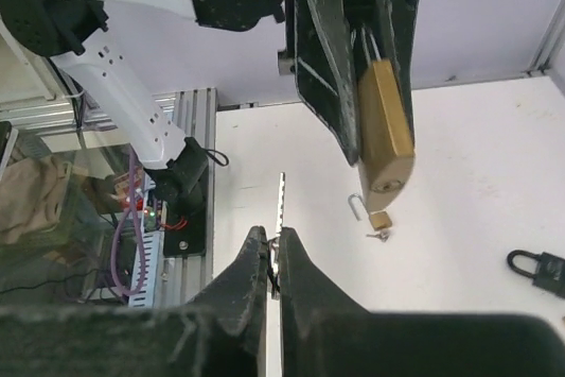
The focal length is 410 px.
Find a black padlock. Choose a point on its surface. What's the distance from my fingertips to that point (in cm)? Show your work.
Where the fingertips would meet: at (275, 236), depth ≈ 14.9 cm
Black padlock: at (557, 274), depth ≈ 57.1 cm
Forward = object depth - fingertip depth = 57.1 - 14.9 = 42.2 cm
Right of the fingertips ≈ 39.0 cm
Down from the fingertips ≈ 10.4 cm
Distance = √(forward² + right² + down²) = √(42.2² + 39.0² + 10.4²) = 58.4 cm
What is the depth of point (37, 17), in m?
0.413
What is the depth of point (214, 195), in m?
0.733
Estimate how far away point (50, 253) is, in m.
0.996
